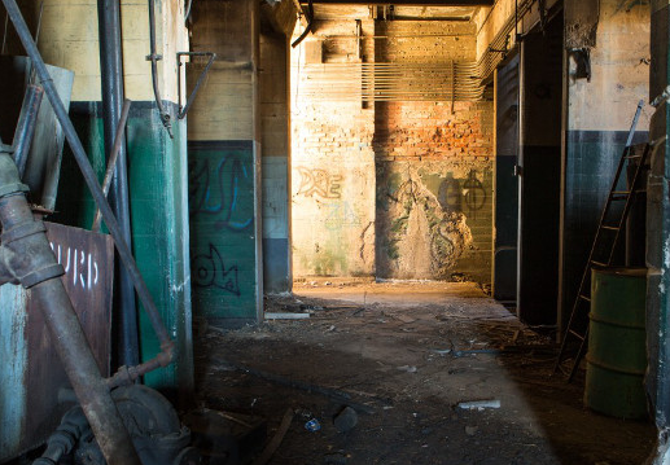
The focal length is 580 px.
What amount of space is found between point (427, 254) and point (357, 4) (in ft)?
16.1

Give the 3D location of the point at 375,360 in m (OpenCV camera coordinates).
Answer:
(0.40, 1.28, 5.77)

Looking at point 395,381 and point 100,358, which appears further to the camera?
point 395,381

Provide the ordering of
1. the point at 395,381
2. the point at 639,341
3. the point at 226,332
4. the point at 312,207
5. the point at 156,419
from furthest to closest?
the point at 312,207, the point at 226,332, the point at 395,381, the point at 639,341, the point at 156,419

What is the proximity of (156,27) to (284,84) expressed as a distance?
532 cm

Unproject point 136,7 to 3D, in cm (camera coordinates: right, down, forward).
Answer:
(-141, -160, 416)

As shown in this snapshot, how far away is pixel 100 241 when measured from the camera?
11.3ft

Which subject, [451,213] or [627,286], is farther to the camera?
[451,213]

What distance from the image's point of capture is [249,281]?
729 centimetres

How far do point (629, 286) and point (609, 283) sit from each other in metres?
0.14

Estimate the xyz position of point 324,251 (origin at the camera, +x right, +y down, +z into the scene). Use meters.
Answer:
(-0.21, 0.39, 11.66)

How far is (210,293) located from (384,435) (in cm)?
389

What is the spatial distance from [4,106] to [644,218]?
503cm

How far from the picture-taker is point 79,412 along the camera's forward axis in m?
2.89

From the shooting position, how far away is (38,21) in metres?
4.11

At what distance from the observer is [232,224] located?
23.9 feet

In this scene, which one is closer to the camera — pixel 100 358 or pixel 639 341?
pixel 100 358

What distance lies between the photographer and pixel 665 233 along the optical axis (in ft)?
7.08

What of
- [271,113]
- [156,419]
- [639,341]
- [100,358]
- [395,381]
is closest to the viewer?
[156,419]

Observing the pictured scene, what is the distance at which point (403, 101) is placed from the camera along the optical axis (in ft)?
38.2

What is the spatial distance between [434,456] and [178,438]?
1.67 metres

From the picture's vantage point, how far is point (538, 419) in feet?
13.9

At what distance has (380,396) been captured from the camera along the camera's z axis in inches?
183
